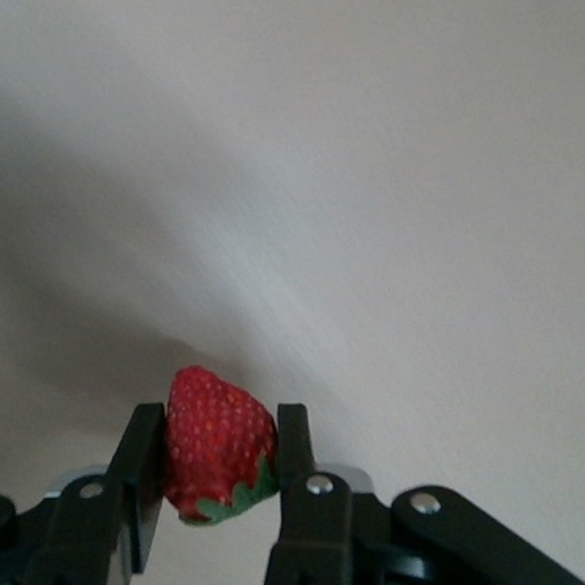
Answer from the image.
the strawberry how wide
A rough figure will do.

26 mm

